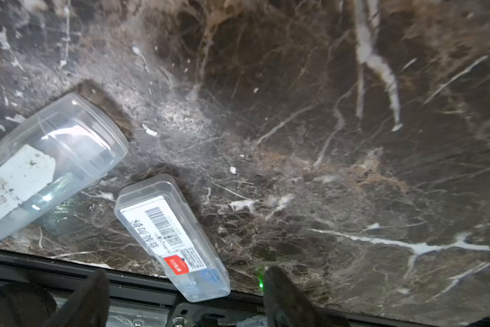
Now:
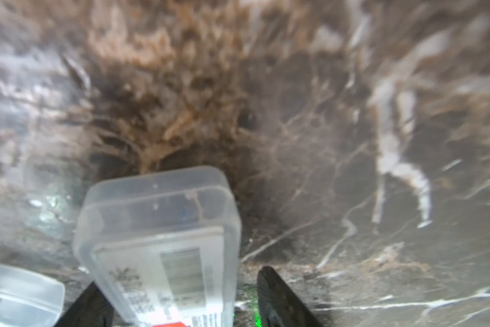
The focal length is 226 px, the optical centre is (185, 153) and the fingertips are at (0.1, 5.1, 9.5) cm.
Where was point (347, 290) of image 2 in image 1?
[339, 206]
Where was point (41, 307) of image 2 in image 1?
[111, 154]
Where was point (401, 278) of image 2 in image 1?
[384, 199]
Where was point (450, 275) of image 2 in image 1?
[427, 204]
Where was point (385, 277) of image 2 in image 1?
[370, 193]
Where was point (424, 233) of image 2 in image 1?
[398, 139]
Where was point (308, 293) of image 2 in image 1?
[306, 201]
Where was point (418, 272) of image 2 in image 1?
[398, 193]
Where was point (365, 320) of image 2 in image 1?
[356, 259]
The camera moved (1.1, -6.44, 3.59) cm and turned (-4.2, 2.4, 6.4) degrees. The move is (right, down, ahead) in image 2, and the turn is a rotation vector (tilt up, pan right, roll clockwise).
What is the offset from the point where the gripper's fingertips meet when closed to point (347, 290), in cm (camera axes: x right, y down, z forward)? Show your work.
Same point in image 1: (339, 206)
Lens distortion: small
Without the rotation = (339, 206) rotated by (4.2, -2.4, -6.4) degrees = (328, 171)
Disparity in y = 171 - 290 = -119 px
Pixels from centre = 171 - 153 = 18 px
Depth = (focal length * move down - pixels from centre * move ahead) / disparity = (226 * (-6.44) - 18 * 3.59) / (-119) = (-1455.44 - 64.62) / (-119) = -1520.06 / (-119) = 12.8 cm
Right of the camera ~ 9.2 cm
Down from the camera ~ 7.3 cm
From the fingertips = (right, down, depth) - fingertips = (9.2, 7.3, 12.8) - (0.1, 5.1, 9.5) = (9.1, 2.2, 3.3) cm
If I closed now, would that point be between the fingertips? no
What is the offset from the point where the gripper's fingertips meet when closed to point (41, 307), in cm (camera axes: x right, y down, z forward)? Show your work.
Same point in image 1: (111, 154)
Lens distortion: small
Without the rotation = (111, 154) rotated by (4.2, -2.4, -6.4) degrees = (100, 146)
Disparity in y = 146 - 307 = -161 px
Pixels from centre = 146 - 153 = -7 px
Depth = (focal length * move down - pixels from centre * move ahead) / disparity = (226 * (-6.44) - (-7) * 3.59) / (-161) = (-1455.44 - (-25.13)) / (-161) = -1430.31 / (-161) = 8.9 cm
Right of the camera ~ -5.7 cm
Down from the camera ~ 5.7 cm
From the fingertips = (right, down, depth) - fingertips = (-5.7, 5.7, 8.9) - (0.1, 5.1, 9.5) = (-5.8, 0.6, -0.6) cm
If I closed now, would that point be between the fingertips? no
